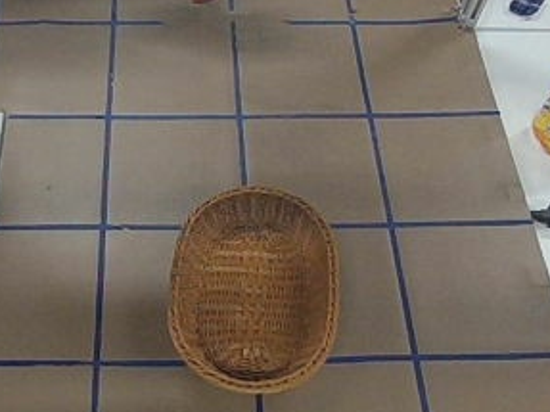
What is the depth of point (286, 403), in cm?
103.1
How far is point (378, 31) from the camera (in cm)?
140.4
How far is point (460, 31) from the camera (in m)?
1.396
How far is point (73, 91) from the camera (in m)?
1.337
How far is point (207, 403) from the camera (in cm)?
103.4
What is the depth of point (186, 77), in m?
1.348
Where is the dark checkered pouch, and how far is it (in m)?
(527, 0), 1.521 m
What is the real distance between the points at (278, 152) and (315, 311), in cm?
33.6
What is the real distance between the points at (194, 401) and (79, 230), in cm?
34.8
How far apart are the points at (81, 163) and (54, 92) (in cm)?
18.0
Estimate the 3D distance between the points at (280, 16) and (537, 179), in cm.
58.6
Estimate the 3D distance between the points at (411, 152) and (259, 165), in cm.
27.2
